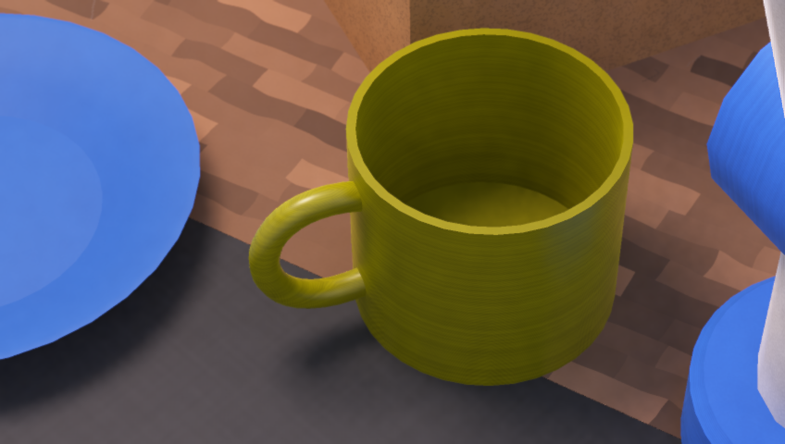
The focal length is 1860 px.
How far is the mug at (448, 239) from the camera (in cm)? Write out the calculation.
Real span ≈ 11.7 cm
Endpoints: (393, 355), (546, 38)
Span in the image = √((546 - 393)² + (355 - 38)²) = 352 px
Depth = focal length · real span / span in the image = 1860 · 11.7 / 352 = 61.8 cm
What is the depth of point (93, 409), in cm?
61.0
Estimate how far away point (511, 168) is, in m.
0.66
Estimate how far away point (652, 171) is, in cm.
67.6
